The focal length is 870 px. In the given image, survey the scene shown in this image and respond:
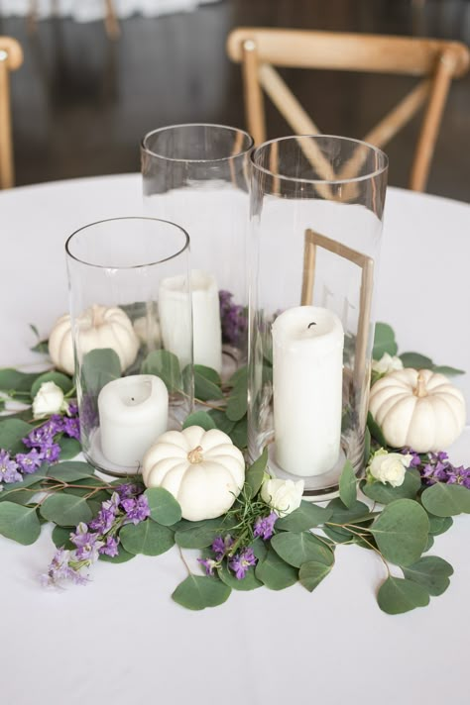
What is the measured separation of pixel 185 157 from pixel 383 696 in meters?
0.72

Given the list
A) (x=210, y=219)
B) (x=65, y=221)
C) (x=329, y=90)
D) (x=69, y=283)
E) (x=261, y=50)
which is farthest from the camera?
(x=329, y=90)

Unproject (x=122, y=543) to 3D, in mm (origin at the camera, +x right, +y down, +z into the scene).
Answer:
(-108, 184, 842)

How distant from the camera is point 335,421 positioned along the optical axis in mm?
906

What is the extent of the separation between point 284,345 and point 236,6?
5715mm

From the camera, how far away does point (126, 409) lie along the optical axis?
0.93 metres

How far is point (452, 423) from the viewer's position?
3.11 feet

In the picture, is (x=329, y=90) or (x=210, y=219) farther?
(x=329, y=90)

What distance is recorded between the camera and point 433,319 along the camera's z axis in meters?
1.24

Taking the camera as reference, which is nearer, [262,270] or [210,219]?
[262,270]

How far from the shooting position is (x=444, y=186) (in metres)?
3.47

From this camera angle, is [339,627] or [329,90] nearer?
[339,627]

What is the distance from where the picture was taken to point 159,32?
554 cm

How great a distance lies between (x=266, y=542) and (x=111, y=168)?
306cm

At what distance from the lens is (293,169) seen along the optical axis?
0.95 meters

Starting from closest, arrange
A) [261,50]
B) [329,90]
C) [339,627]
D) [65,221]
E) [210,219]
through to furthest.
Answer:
[339,627], [210,219], [65,221], [261,50], [329,90]

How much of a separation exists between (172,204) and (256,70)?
103 cm

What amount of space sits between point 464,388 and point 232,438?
0.31m

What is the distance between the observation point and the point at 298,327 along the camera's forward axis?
2.89ft

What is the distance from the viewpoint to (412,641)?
0.76 metres

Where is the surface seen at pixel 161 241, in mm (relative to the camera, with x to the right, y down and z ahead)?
(-83, -125, 979)

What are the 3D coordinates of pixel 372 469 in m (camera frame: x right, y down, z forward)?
(0.14, 0.12, 0.91)

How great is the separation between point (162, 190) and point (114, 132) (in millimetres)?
3161
